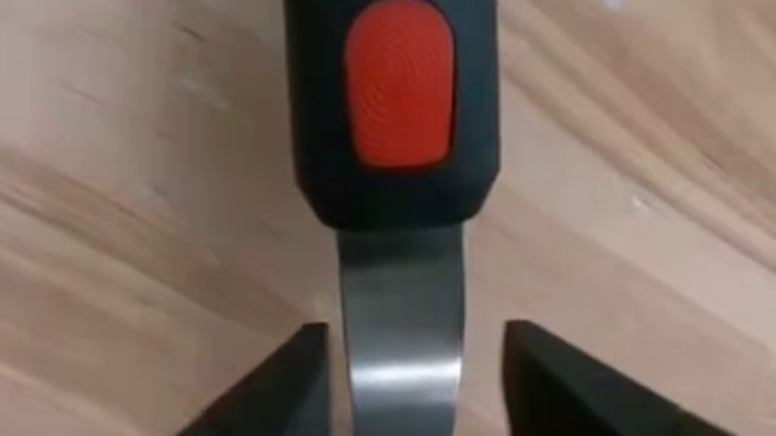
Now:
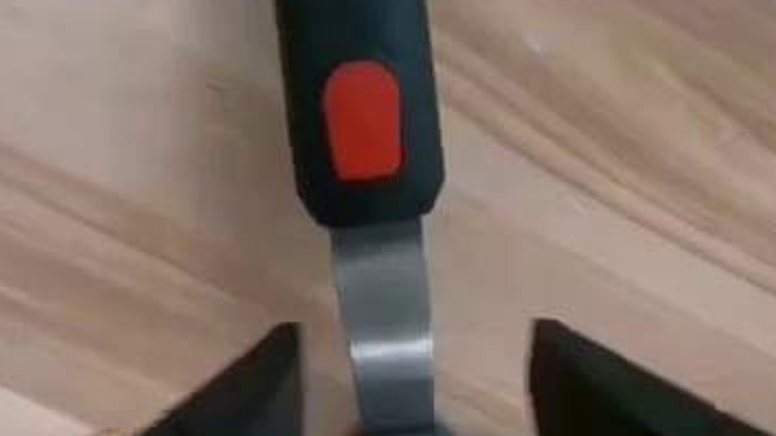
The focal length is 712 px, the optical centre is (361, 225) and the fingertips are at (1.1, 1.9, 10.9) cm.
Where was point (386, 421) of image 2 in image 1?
out of view
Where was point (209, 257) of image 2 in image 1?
[173, 254]
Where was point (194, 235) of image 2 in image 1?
[152, 224]
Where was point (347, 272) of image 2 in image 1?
[358, 281]
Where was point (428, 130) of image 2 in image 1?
[486, 101]
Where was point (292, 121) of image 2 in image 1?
[295, 79]
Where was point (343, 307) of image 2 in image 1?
[347, 324]
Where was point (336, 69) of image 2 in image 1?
[366, 7]
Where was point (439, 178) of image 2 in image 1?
[493, 170]
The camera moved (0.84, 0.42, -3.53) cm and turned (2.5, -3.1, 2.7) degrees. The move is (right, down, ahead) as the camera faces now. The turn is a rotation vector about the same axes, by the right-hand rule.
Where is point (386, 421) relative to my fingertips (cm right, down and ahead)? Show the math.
Match in image 1: out of view, so can't triangulate
Estimated depth ≈ 15.9 cm
Right of the camera = (x - centre x) × depth / focal length = (386 - 361) × 15.9 / 712 = 0.6 cm
Down from the camera = (y - centre y) × depth / focal length = (421 - 225) × 15.9 / 712 = 4.4 cm
From the fingertips = (right, down, depth) - fingertips = (0.6, 4.4, 15.9) - (1.1, 1.9, 10.9) = (-0.5, 2.5, 5.0) cm
Is that point where the fingertips would close? no
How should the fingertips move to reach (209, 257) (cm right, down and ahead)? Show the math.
Match in image 1: (173, 254)
Lens distortion: small
Without the rotation = (173, 254) rotated by (-2.5, 3.1, -2.7) degrees = (215, 292)
Shift in y = 292 - 257 = 35 px
Pixels from centre = 292 - 225 = 67 px
Depth = (focal length × move down - pixels from centre × move ahead) / shift = (712 × 0.42 - 67 × (-3.53)) / 35 = (299.04 - (-236.51)) / 35 = 535.55 / 35 = 15.3 cm
Right of the camera = (x - centre x) × depth / focal length = (209 - 361) × 15.3 / 712 = -3.3 cm
Down from the camera = (y - centre y) × depth / focal length = (257 - 225) × 15.3 / 712 = 0.7 cm
From the fingertips = (right, down, depth) - fingertips = (-3.3, 0.7, 15.3) - (1.1, 1.9, 10.9) = (-4.4, -1.2, 4.4) cm
Is that point where the fingertips would close? no
